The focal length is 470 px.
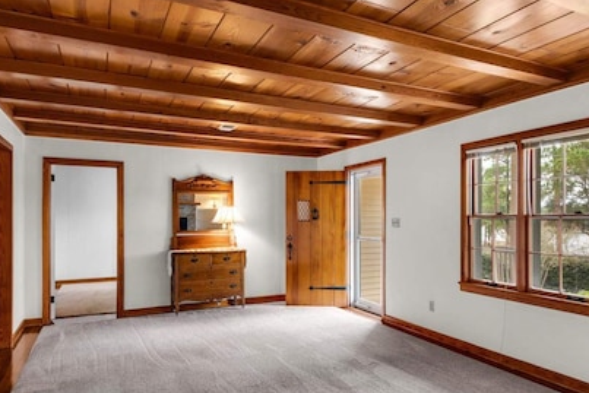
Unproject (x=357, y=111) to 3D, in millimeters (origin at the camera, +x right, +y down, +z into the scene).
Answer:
(637, -835, 4721)

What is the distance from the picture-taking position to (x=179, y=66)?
358 centimetres

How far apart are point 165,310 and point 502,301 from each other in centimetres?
441

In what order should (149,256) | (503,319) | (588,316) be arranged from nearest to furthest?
(588,316) < (503,319) < (149,256)

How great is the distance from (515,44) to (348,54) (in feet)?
3.54

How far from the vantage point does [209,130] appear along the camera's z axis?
19.3 ft

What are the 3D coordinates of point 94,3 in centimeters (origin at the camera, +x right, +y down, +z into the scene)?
(-103, -100, 262)

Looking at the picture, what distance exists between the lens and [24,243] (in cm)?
570

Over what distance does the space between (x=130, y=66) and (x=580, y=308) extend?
12.3ft

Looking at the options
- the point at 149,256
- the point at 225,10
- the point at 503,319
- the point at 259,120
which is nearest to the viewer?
the point at 225,10

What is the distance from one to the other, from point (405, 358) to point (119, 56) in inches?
133

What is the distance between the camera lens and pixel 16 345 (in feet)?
16.4

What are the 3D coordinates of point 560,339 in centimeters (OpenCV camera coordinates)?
(205, 110, 341)

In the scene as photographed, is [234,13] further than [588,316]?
No

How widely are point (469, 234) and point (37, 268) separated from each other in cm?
500

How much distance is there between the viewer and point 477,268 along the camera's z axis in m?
4.35

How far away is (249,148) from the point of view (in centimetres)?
696

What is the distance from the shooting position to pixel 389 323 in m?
5.50

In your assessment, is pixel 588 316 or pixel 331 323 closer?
pixel 588 316

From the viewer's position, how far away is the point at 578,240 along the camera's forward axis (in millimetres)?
3408

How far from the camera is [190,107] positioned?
4.88m

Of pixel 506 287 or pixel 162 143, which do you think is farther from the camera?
pixel 162 143

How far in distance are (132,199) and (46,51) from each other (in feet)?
10.7
